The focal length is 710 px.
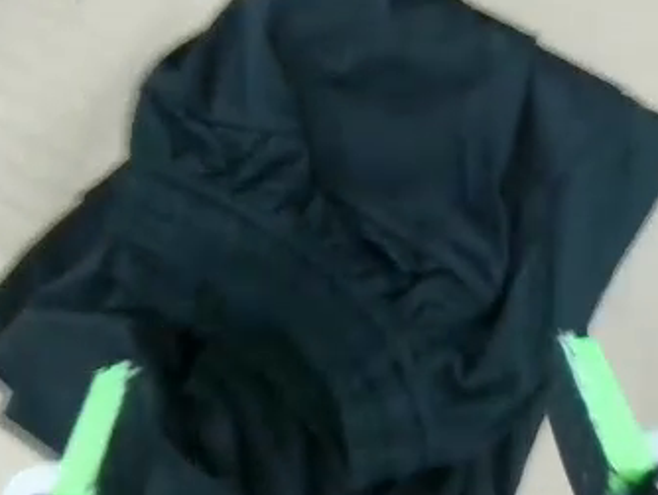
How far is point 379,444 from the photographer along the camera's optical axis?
248mm

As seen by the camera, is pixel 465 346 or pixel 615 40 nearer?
pixel 465 346

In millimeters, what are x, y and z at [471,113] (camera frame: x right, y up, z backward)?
(55, 51, -269)

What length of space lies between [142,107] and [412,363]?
14.5cm

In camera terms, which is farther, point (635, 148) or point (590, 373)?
point (635, 148)

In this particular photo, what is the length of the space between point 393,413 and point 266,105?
0.409 ft

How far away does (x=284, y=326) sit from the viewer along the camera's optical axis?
10.60 inches

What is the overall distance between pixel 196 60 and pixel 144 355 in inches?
4.76

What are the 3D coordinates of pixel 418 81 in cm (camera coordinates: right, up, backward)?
(3.5, 6.5, -27.5)

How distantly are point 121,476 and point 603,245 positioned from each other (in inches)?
7.63

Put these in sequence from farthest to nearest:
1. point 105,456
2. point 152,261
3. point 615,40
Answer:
point 615,40 > point 152,261 > point 105,456

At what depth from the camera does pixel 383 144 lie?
0.920 ft

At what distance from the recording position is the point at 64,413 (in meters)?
0.278

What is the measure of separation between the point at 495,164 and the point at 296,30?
9.6cm

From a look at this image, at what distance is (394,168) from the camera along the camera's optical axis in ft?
0.916

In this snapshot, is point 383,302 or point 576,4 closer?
point 383,302

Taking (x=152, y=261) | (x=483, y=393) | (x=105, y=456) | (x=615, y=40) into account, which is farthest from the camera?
(x=615, y=40)

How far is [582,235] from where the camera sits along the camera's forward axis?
0.817 ft

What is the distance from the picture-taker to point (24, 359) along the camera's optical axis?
281 millimetres

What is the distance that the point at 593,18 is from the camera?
38.6 cm

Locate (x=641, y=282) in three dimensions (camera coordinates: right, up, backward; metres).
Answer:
(0.173, -0.022, -0.374)

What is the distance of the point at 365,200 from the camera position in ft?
0.923

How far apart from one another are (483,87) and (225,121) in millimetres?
102
